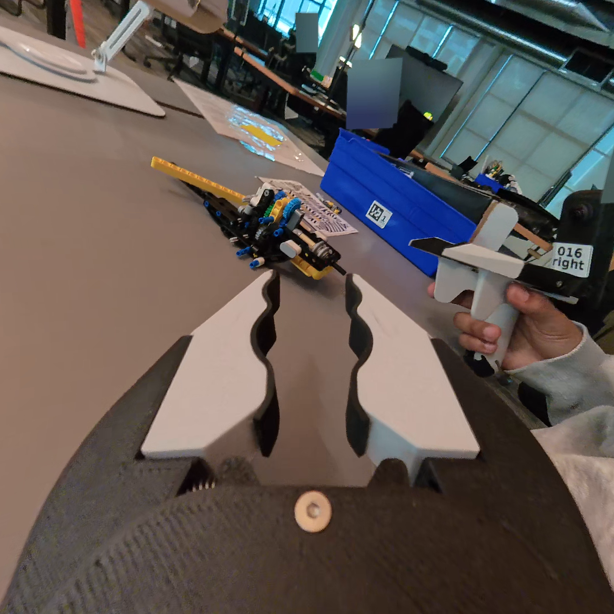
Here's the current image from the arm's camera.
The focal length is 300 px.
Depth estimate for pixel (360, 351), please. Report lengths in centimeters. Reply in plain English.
Roughly 10.6 centimeters.
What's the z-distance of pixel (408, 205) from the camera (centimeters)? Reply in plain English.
47.2 centimeters.
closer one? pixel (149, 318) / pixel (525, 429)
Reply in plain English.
The nearer one is pixel (525, 429).
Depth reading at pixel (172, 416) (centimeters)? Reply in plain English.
Its depth is about 7.1 centimeters.
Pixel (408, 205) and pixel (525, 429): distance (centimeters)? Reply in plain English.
I'd say 46.1 centimeters.
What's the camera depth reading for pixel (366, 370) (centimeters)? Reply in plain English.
Depth: 8.2 centimeters.
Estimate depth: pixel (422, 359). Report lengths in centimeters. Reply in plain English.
About 8.5 centimeters from the camera.
